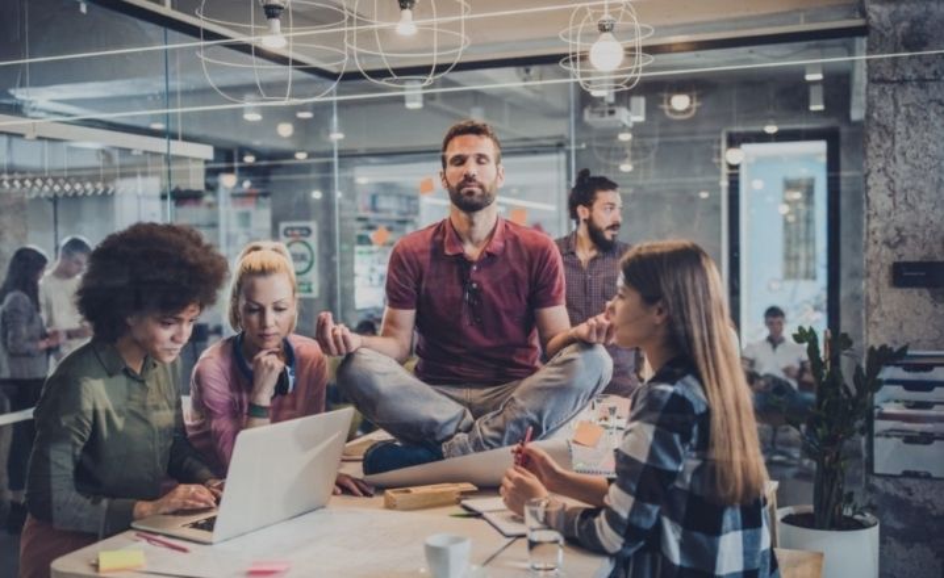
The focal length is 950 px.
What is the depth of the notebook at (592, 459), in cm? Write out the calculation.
Edges: (570, 456), (614, 461)
Real span ≈ 10.8 cm
Apparent span = sqrt((614 - 570)^2 + (461 - 456)^2) = 44 px
Depth = focal length * real span / apparent span = 950 * 10.8 / 44 = 233.2 cm
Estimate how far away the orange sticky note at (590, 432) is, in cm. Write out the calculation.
Edges: (573, 433), (604, 432)
Real span ≈ 7.6 cm
Apparent span = sqrt((604 - 573)^2 + (433 - 432)^2) = 31 px
Depth = focal length * real span / apparent span = 950 * 7.6 / 31 = 232.9 cm
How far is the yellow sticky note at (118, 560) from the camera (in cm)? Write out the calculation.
Edges: (96, 562), (145, 558)
Real span ≈ 8.4 cm
Apparent span = sqrt((145 - 96)^2 + (562 - 558)^2) = 49 px
Depth = focal length * real span / apparent span = 950 * 8.4 / 49 = 162.9 cm
